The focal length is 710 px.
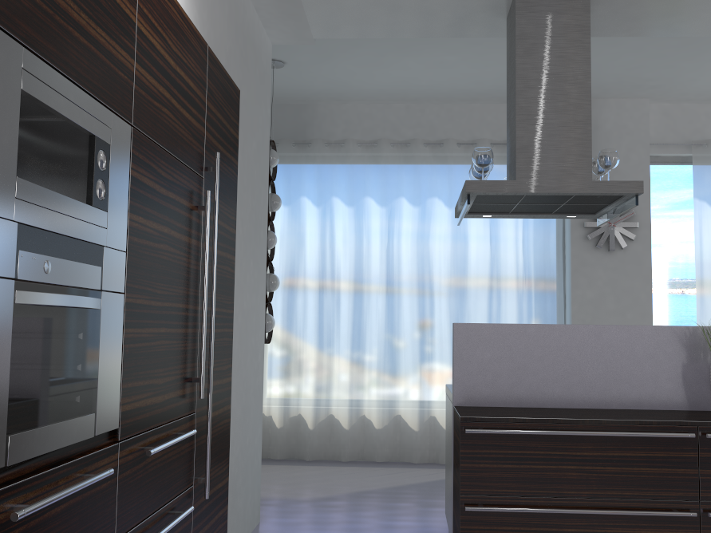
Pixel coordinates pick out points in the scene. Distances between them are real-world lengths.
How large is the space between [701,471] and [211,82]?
2855 mm

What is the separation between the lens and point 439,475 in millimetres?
6139

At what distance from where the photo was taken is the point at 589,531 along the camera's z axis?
127 inches

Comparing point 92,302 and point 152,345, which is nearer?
point 92,302

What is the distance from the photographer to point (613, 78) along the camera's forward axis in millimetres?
6214

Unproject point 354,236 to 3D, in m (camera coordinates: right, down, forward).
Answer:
(-0.01, -0.29, 6.86)

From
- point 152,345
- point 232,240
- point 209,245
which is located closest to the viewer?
point 152,345

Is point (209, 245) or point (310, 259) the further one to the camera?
point (310, 259)

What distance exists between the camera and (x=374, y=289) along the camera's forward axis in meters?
6.83

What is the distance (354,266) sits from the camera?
683 cm

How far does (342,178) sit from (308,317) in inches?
55.0

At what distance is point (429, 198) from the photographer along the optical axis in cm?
689

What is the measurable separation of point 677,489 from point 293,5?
3.37 meters

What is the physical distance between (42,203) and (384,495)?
4.22m

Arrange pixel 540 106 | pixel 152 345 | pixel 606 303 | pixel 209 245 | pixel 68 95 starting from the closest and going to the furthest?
pixel 68 95
pixel 152 345
pixel 209 245
pixel 540 106
pixel 606 303

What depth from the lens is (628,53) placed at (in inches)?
222

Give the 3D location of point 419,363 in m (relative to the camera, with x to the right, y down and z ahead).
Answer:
(0.61, 0.92, 6.69)

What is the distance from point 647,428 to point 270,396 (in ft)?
13.8

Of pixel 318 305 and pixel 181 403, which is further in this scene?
pixel 318 305

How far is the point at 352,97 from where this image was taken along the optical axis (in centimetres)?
689

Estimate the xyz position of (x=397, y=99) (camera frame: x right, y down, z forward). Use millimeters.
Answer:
(413, -1630, 6907)

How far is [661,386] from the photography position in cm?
371

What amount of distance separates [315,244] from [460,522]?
13.0 ft
